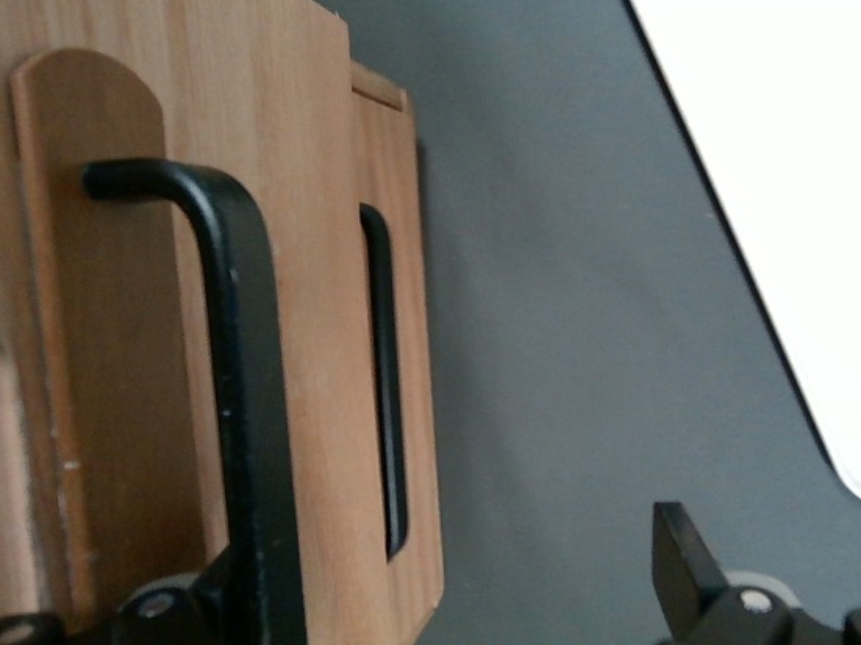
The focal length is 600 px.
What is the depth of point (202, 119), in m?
0.162
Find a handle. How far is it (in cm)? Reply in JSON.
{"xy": [377, 231], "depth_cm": 27.2}
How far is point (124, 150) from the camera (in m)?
0.136
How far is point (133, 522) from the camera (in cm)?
13.2
